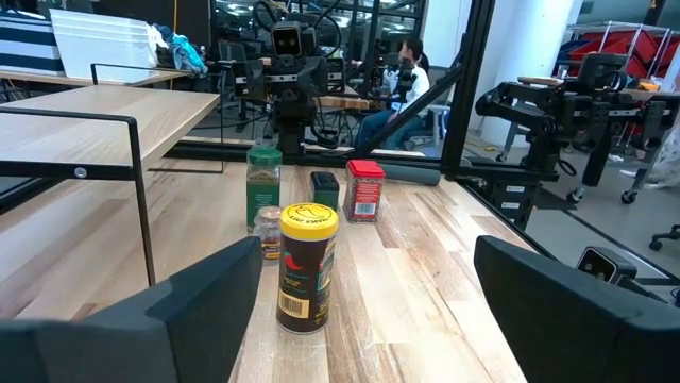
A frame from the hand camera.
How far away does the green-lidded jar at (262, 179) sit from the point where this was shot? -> 0.440 m
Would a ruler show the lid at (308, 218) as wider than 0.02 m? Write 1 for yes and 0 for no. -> 1
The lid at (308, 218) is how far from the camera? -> 0.282 m
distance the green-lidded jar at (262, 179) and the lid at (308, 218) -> 0.179 m
